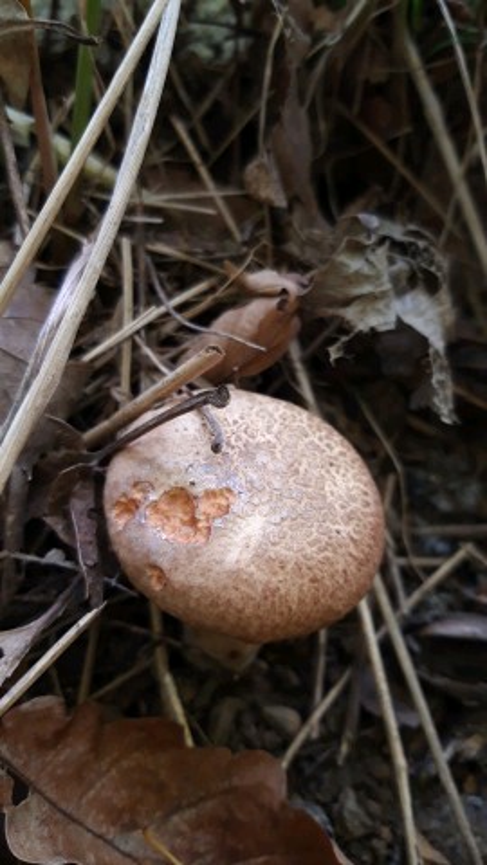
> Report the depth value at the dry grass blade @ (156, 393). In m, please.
0.276 m
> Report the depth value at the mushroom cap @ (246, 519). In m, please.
0.266 m
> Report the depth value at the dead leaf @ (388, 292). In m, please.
0.313 m
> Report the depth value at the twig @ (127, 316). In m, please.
0.309 m
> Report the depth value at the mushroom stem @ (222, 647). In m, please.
0.297 m
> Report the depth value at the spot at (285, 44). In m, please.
0.317 m
